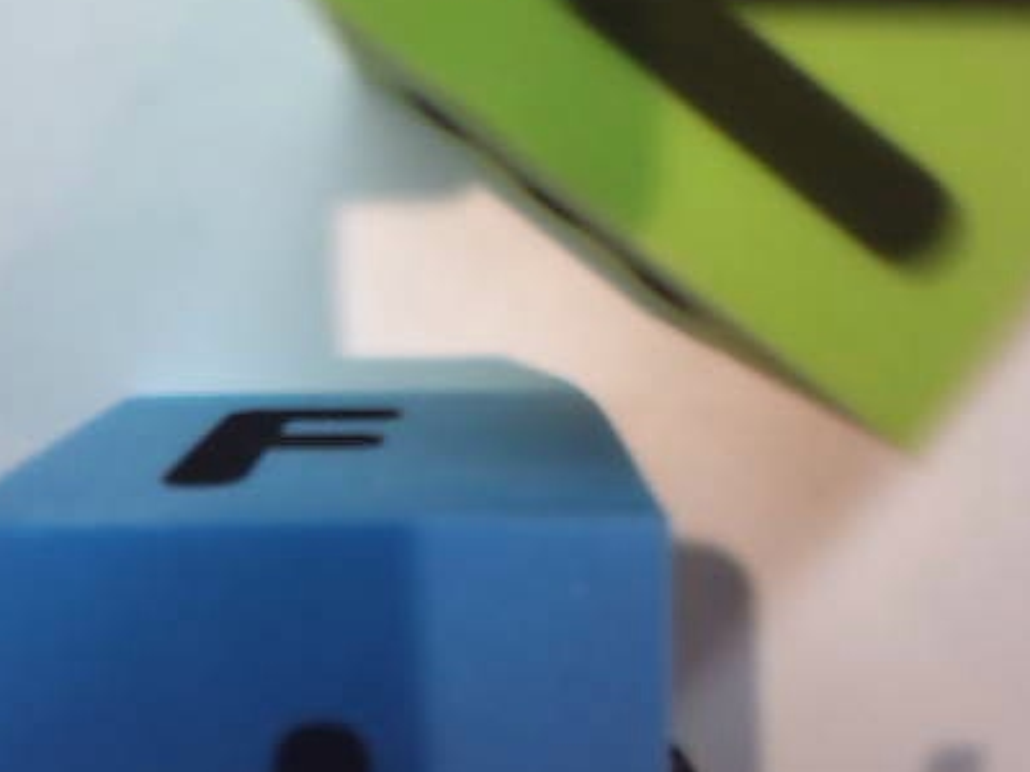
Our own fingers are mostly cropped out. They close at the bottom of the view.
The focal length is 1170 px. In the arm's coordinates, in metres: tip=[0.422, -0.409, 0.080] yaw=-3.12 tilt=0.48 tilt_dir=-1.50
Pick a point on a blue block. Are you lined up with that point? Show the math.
Blue block: at (274, 652)
Spot straight below the gripper: (332, 761)
Error right in the image ≈ -0.002 m
Error up in the image ≈ 0.016 m
Image right, in the arm's axes = (cos(yaw), sin(yaw)) = (cos(-3.12), sin(-3.12)) = (-1.000, -0.022)
Image up, in the arm's axes = (-sin(yaw), cos(yaw)) = (0.022, -1.000)
Move = error right × image right + error up × image up = -0.002 × (-1.000, -0.022) + 0.016 × (0.022, -1.000) = (0.002, -0.016) m
Goal = tip + move = (0.422, -0.409) + (0.002, -0.016) = (0.424, -0.425) m
Length of the move = √(0.002² + (-0.016)²) = 0.016 m
Lined up (within 0.02 m)? 0.016 < 0.02, so yes
